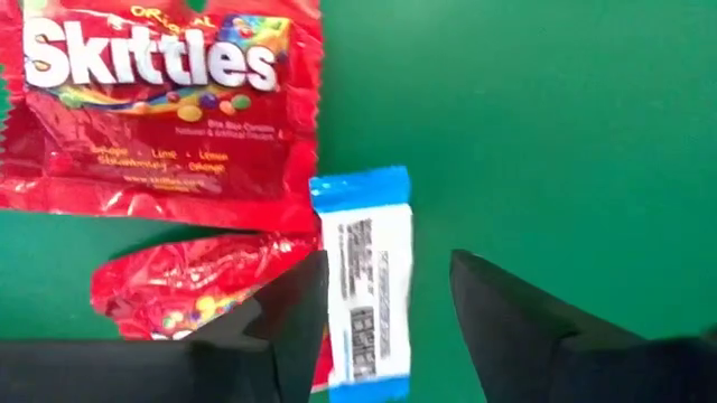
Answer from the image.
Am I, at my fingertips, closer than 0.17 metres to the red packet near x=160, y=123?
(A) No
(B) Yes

B

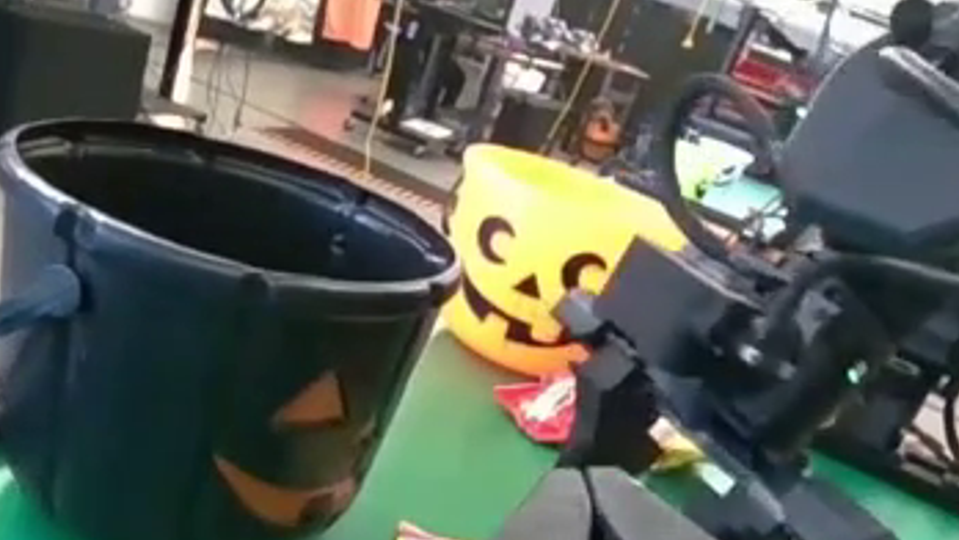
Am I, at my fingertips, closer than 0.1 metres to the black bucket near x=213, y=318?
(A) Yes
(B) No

B

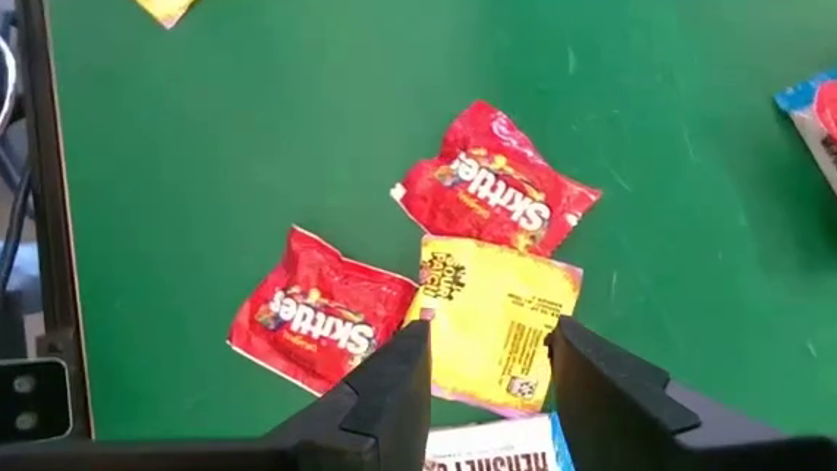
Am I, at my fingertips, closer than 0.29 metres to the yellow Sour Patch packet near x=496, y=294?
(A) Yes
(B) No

A

